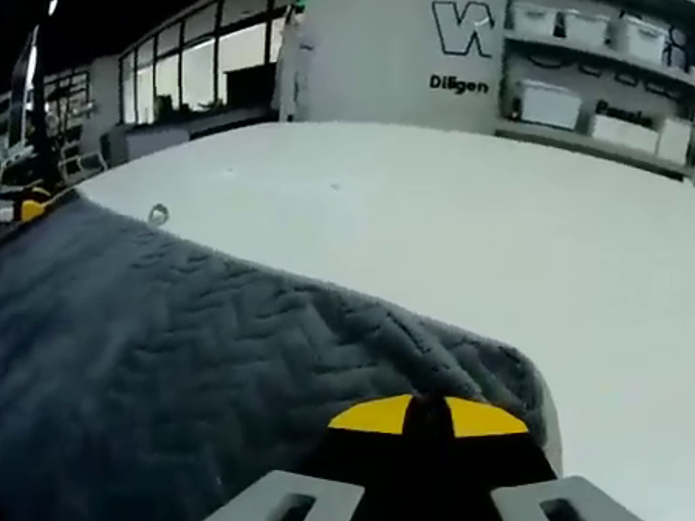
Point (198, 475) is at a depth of 9 centimetres.
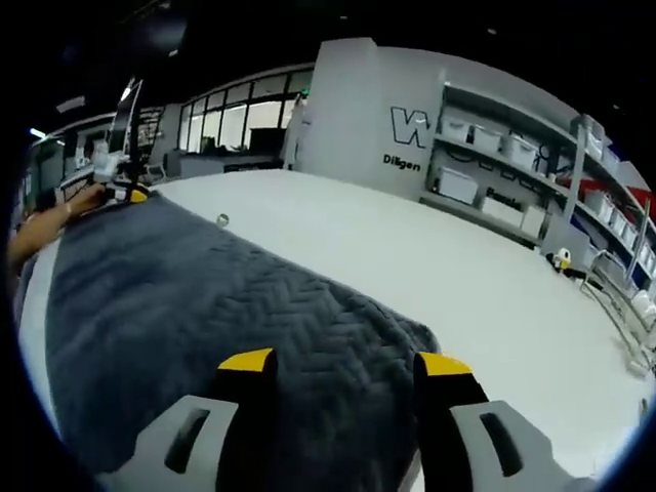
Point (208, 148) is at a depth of 209 centimetres.
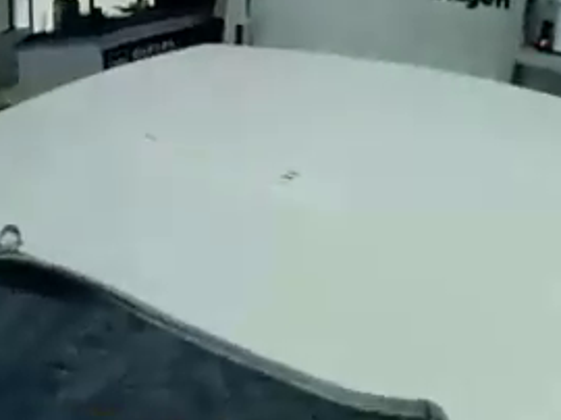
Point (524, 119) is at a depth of 54 centimetres.
